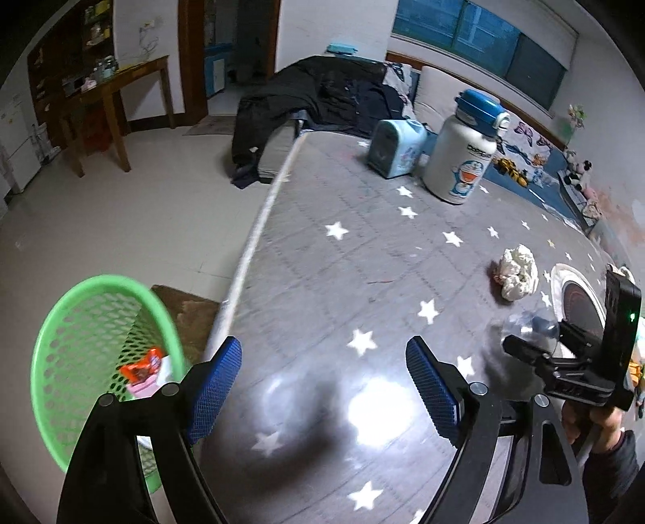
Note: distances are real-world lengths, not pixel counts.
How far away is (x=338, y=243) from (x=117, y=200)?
5.579 ft

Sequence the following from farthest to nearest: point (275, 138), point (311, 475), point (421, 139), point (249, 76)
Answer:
point (249, 76)
point (275, 138)
point (421, 139)
point (311, 475)

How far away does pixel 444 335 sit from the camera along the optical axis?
0.701 ft

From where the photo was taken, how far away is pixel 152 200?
3.875 feet

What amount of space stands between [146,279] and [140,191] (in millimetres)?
748

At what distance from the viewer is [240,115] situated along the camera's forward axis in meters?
0.918

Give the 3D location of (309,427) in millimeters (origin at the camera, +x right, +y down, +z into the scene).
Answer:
(-9, 114, 159)

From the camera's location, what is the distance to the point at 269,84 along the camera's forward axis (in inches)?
37.11

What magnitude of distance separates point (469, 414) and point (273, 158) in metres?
1.288

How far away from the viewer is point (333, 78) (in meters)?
1.047

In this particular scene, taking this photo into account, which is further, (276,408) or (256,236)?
(256,236)

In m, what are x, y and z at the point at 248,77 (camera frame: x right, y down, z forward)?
(-1.060, -2.842, 2.636)

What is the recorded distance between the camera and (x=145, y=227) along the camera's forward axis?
3.503 ft

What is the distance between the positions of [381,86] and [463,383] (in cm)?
152.4

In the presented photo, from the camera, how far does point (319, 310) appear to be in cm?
21.5

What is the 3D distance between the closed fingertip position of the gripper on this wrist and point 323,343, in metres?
0.071

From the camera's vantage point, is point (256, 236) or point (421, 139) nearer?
point (256, 236)

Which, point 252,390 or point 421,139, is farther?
point 421,139

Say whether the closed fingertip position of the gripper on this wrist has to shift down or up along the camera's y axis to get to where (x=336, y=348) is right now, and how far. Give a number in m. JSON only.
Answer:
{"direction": "down", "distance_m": 0.026}

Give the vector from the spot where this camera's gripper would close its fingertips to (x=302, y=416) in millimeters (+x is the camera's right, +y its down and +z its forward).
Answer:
(-14, 71, 33)

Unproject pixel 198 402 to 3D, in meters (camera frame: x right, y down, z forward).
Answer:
(-0.040, 0.042, 0.066)

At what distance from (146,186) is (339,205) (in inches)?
62.36

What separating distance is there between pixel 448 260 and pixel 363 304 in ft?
0.422

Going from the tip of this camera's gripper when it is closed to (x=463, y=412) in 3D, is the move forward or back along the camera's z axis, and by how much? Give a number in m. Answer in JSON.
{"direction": "back", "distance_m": 0.068}

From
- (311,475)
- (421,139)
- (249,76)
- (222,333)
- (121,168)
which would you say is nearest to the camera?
(311,475)

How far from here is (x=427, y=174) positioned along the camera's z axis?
1.094 ft

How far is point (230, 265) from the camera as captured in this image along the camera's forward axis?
100.9cm
